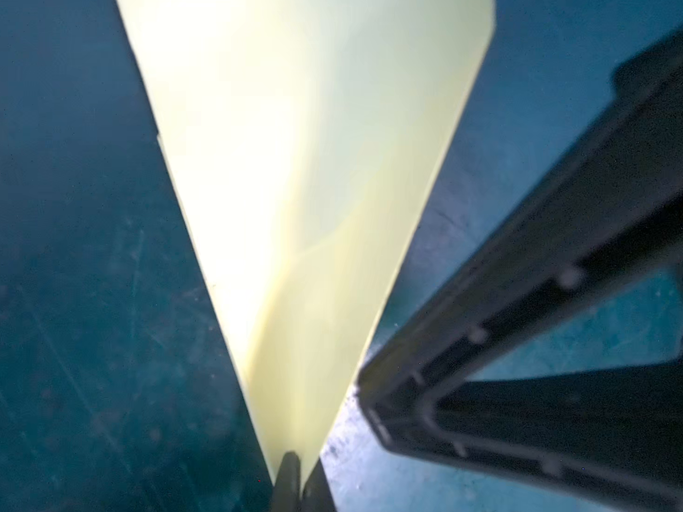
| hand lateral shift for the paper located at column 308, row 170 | 0.4 centimetres to the right |
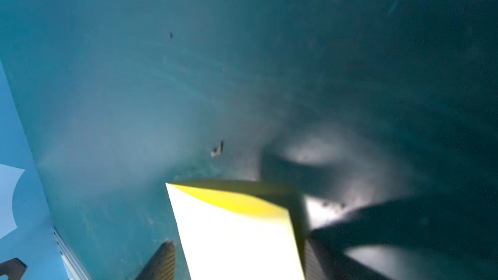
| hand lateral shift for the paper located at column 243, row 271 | 0.5 centimetres to the right |
